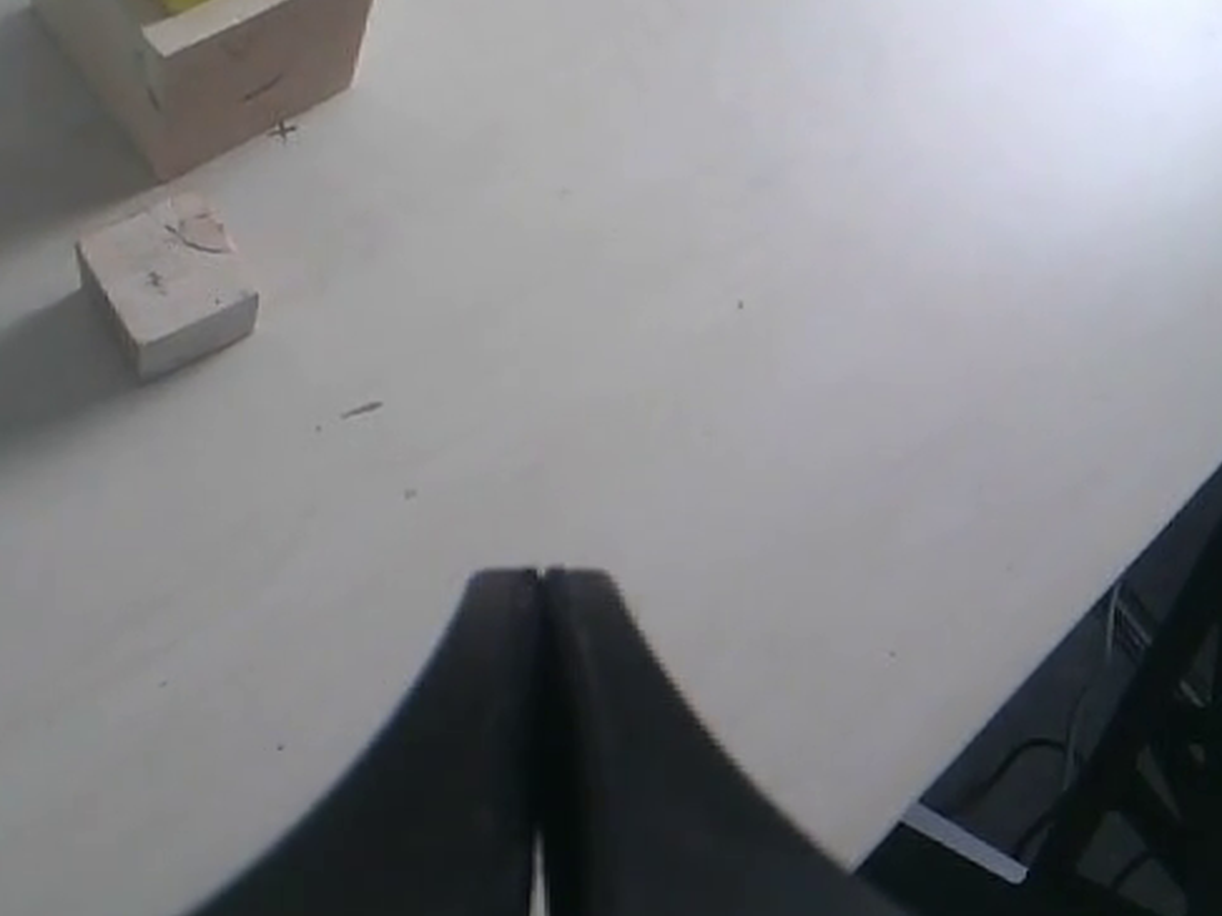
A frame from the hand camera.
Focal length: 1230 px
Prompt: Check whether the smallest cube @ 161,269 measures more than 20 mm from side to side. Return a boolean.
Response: true

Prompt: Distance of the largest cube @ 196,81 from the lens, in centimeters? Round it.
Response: I'd estimate 37 cm.

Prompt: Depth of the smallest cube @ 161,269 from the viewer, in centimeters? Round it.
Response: Depth: 37 cm.

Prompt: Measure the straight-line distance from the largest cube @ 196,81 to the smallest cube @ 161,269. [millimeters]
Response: approx 58 mm

